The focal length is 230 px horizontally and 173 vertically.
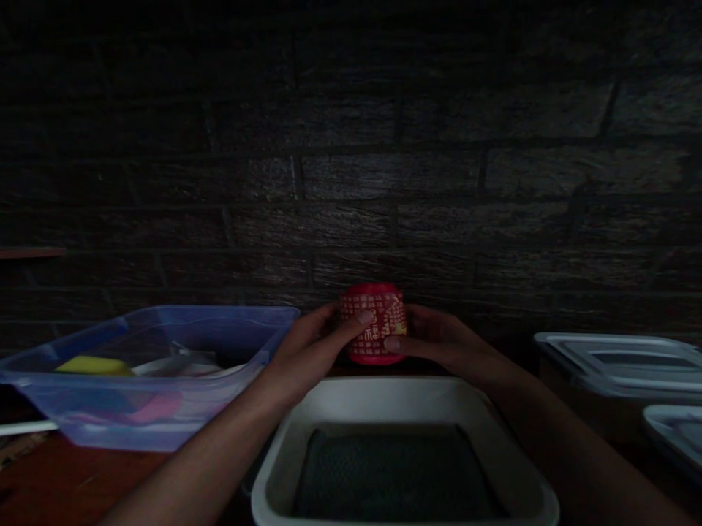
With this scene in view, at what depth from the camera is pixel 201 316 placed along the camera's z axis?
1.599ft

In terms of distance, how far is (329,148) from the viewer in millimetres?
391

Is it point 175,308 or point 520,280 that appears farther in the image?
point 175,308

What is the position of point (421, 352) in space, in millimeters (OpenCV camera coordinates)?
(69, 115, 218)

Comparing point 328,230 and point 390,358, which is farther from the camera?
point 328,230

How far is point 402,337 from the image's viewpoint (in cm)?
22.4

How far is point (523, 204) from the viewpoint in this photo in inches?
14.92

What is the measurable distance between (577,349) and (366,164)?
0.54 metres

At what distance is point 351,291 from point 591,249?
44.9 cm

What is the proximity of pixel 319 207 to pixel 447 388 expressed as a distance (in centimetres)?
41.9

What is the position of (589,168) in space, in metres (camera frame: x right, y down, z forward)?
(0.379, -0.198, 0.350)

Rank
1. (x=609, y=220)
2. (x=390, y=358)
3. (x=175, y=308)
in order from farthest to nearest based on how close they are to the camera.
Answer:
(x=175, y=308) → (x=609, y=220) → (x=390, y=358)

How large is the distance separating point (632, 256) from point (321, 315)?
1.816 ft

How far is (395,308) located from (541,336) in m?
0.35

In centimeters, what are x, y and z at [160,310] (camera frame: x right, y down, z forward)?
(-38.3, 12.8, 48.6)

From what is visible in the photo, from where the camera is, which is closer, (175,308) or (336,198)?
(336,198)

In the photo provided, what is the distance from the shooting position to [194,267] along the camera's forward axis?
491mm

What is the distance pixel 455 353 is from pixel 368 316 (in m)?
0.09

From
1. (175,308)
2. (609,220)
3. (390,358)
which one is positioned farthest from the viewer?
(175,308)

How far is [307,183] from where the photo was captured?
1.360 feet

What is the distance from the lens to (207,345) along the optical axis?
504 mm

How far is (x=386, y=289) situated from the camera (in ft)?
0.85

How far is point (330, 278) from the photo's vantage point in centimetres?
46.6
